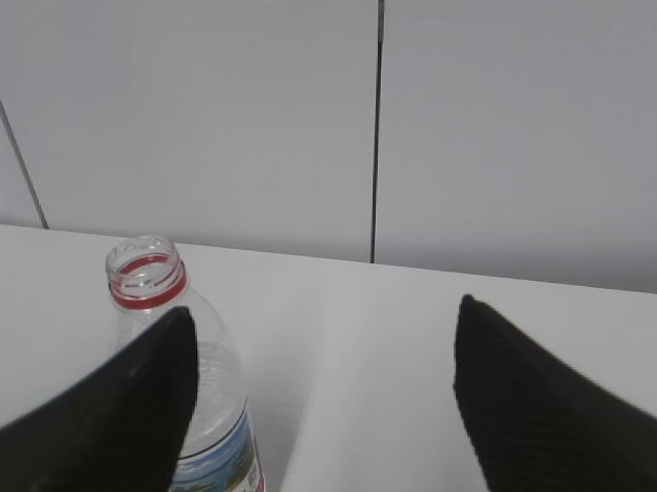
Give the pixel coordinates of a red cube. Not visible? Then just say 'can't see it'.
can't see it

The surface at (481, 422) or the surface at (641, 195): which one is farther away from the camera?
surface at (641, 195)

which of the surface at (610, 15) and the bottle at (155, 292) does the camera see from farther away
Not visible? Then just say 'can't see it'.
surface at (610, 15)

The surface at (391, 291) is how far from the camera in centimetres? Round it. Number only.
52

